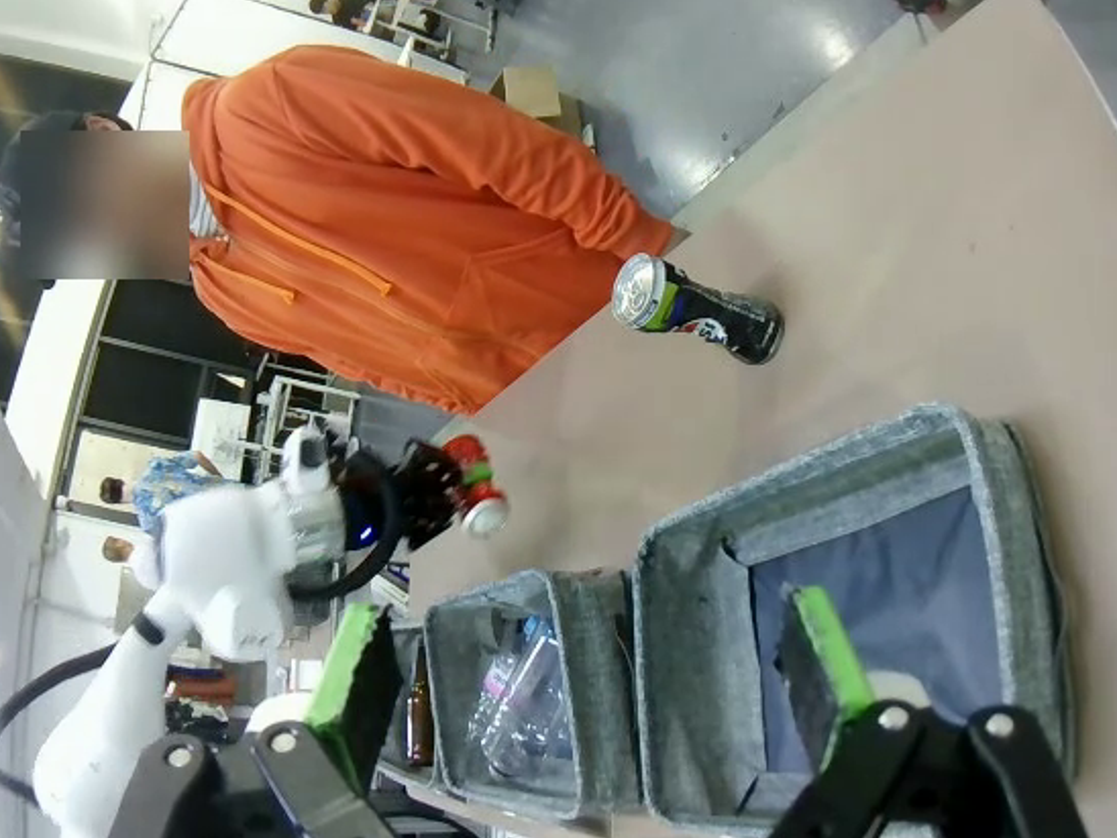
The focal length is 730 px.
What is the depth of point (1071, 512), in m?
0.334
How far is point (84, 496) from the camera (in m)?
5.029
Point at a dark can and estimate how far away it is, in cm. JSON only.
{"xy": [694, 317], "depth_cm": 54.1}
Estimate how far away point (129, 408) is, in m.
5.428
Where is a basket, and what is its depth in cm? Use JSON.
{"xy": [1036, 612], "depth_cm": 29.5}
